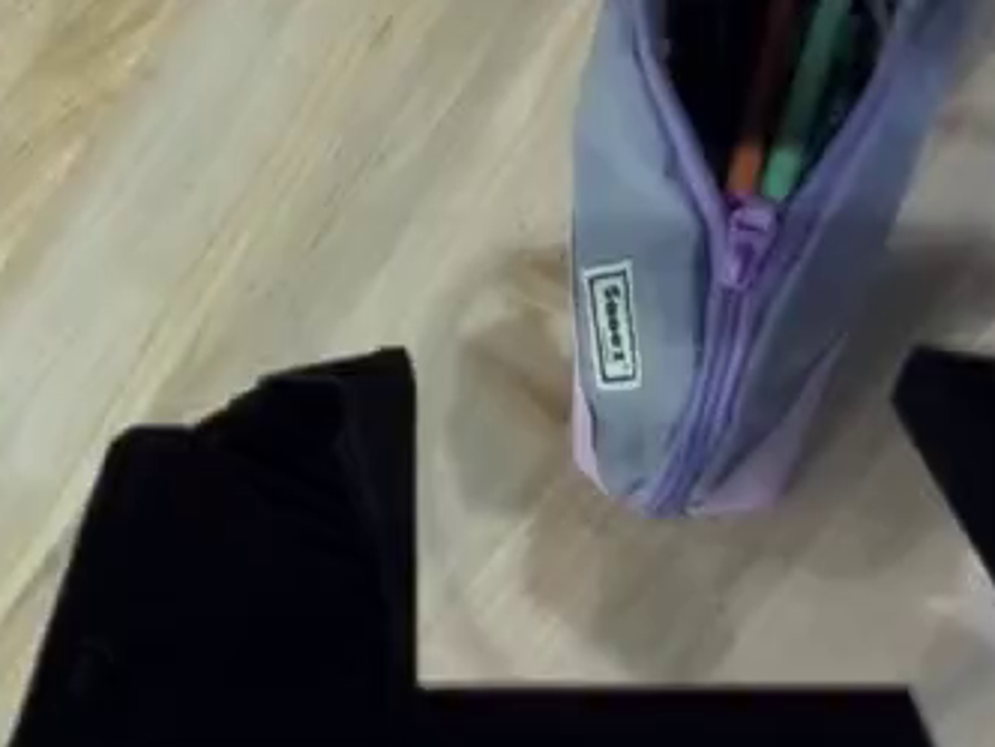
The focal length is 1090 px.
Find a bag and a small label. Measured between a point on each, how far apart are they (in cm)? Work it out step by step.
Bag: at (720, 280), depth ~ 29.3 cm
Small label: at (606, 280), depth ~ 33.9 cm
Offset across the image ~ 2.2 cm
Depth offset = 33.9 - 29.3 = 4.6 cm
Distance = sqrt(offset across the image**2 + depth offset**2) = sqrt(2.2**2 + 4.6**2) = 5.1 cm
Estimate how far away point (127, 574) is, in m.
0.140
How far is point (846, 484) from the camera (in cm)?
37.1
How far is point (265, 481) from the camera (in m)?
0.156
